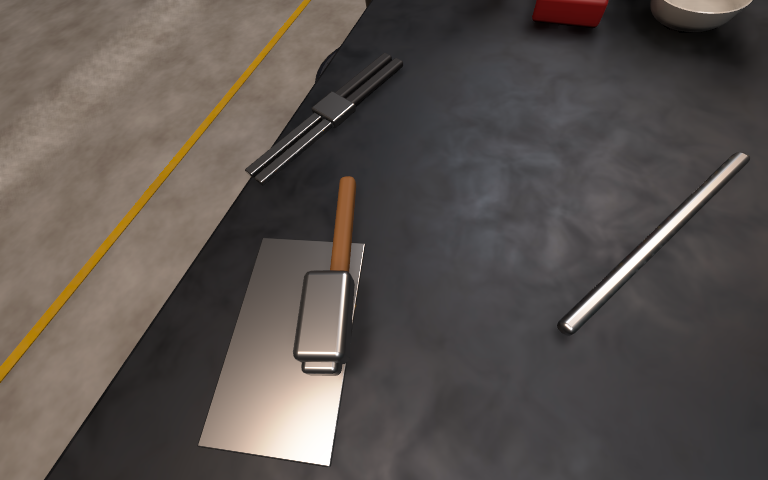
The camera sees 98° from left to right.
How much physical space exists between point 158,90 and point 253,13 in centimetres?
85.9

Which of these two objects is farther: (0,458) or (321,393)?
(0,458)

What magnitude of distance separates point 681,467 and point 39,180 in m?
2.608

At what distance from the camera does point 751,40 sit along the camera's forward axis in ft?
1.729

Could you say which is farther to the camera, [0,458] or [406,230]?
[0,458]

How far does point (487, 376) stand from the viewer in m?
0.345

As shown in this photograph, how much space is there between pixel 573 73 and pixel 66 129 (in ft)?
8.524

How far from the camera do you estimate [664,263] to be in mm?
380

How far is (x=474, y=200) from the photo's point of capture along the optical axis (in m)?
0.444

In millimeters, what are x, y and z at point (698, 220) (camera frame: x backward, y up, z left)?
(-399, 23, -373)

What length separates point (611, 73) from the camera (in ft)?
1.725

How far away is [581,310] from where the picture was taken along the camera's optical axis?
0.348 m

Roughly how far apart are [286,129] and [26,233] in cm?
190.0

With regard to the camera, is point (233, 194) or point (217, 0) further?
point (217, 0)

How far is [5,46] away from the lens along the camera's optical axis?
8.122 feet

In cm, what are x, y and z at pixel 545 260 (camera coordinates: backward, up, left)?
(-39.6, -2.4, -19.0)

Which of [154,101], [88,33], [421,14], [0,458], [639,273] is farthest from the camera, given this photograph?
[88,33]

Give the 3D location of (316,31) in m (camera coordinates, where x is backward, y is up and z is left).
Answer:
(-2.147, 1.331, 0.431)

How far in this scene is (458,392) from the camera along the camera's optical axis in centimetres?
34.1

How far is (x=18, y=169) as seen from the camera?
6.022ft

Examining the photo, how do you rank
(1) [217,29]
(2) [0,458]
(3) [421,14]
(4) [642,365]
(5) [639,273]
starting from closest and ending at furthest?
(4) [642,365] → (5) [639,273] → (3) [421,14] → (2) [0,458] → (1) [217,29]

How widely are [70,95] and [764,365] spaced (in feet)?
10.187

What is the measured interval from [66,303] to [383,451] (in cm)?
172.5
